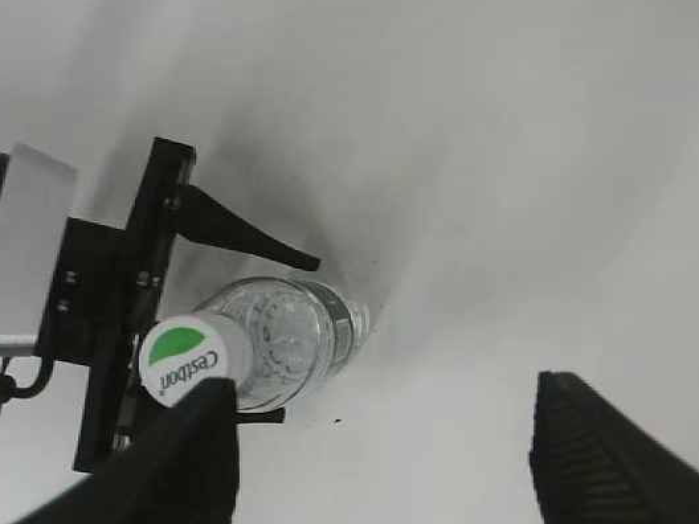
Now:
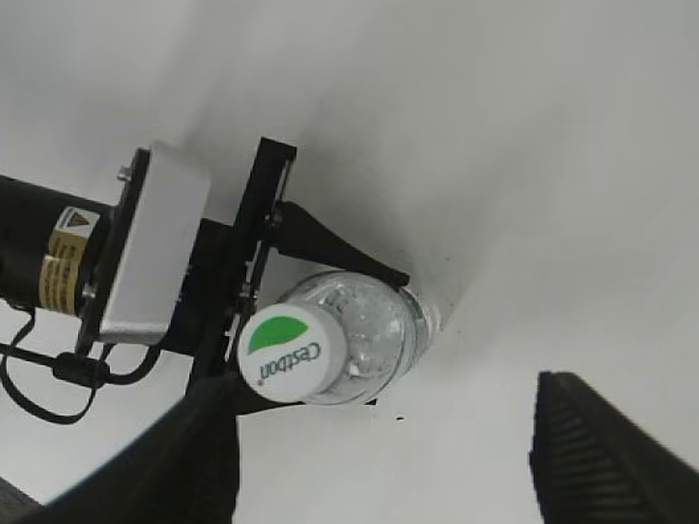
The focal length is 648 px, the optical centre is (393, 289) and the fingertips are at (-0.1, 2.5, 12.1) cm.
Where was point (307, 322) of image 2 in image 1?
[204, 332]
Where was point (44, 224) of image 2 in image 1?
out of view
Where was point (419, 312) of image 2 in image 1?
[343, 313]
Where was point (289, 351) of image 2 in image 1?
[188, 360]
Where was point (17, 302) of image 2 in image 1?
out of view
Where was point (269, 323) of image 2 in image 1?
[169, 334]
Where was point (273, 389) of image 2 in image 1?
[174, 398]
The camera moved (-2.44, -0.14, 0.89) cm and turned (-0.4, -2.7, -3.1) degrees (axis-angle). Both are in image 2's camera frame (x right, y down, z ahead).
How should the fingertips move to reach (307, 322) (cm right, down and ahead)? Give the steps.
In image 1: (204, 332)
Lens distortion: small
Without the rotation = (204, 332) rotated by (0.4, 2.7, 3.1) degrees = (235, 318)
Shift in x = 235 - 307 = -72 px
Pixels from centre = 235 - 393 = -158 px
Depth = (focal length * move right - pixels from centre * move ahead) / shift = (648 * (-2.44) - (-158) * 0.89) / (-72) = (-1581.12 - (-140.62)) / (-72) = -1440.5 / (-72) = 20.0 cm
Right of the camera = (x - centre x) * depth / focal length = (307 - 393) * 20.0 / 648 = -2.7 cm
Down from the camera = (y - centre y) * depth / focal length = (322 - 289) * 20.0 / 648 = 1.0 cm
From the fingertips = (right, down, depth) - fingertips = (-2.7, 1.0, 20.0) - (-0.1, 2.5, 12.1) = (-2.6, -1.5, 7.9) cm
If I closed now, would that point be between the fingertips? no
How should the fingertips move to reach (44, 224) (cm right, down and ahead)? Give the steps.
In image 1: out of view, so can't triangulate
Estimated depth ~ 28.3 cm
Right of the camera = (x - centre x) * depth / focal length = (44 - 393) * 28.3 / 648 = -15.2 cm
Down from the camera = (y - centre y) * depth / focal length = (224 - 289) * 28.3 / 648 = -2.8 cm
From the fingertips = (right, down, depth) - fingertips = (-15.2, -2.8, 28.3) - (-0.1, 2.5, 12.1) = (-15.1, -5.3, 16.2) cm
If I closed now, would that point be between the fingertips? no
